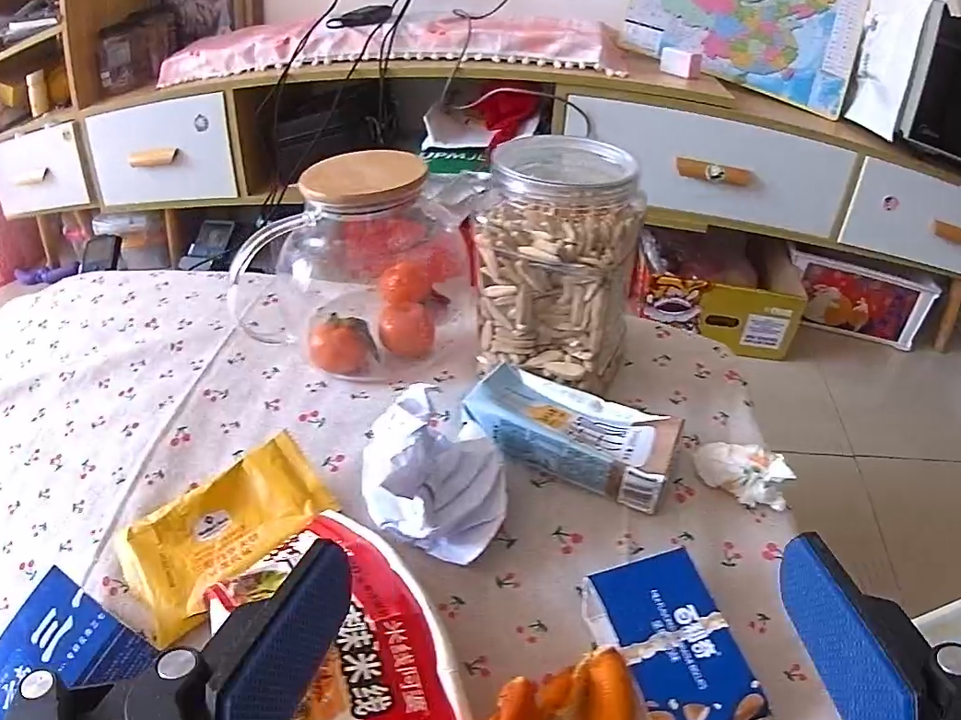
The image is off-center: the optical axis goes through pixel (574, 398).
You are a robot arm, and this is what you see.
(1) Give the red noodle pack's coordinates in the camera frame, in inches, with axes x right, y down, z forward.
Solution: (-3.1, 4.2, 7.4)
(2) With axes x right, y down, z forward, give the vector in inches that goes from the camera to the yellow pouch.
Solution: (-7.4, 3.0, 10.3)
